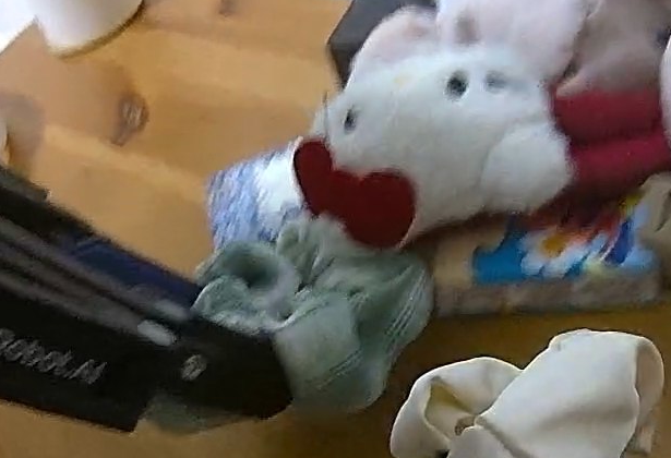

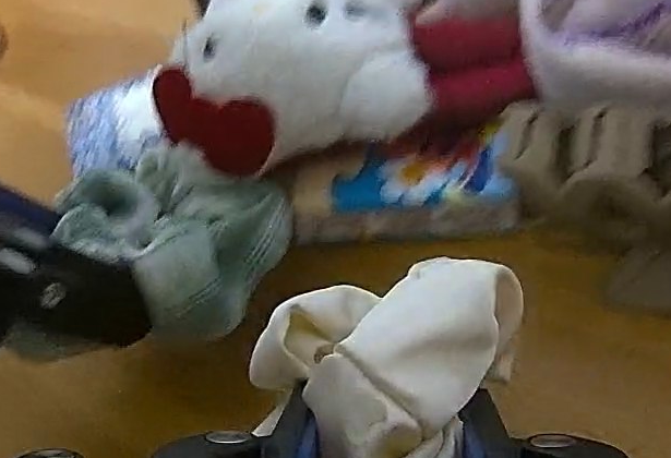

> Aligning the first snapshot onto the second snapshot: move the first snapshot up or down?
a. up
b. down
a. up
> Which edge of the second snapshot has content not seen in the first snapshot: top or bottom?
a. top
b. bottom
b. bottom
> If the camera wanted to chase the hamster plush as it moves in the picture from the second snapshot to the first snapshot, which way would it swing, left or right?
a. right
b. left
a. right
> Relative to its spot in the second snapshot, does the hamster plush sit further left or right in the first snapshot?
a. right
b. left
a. right
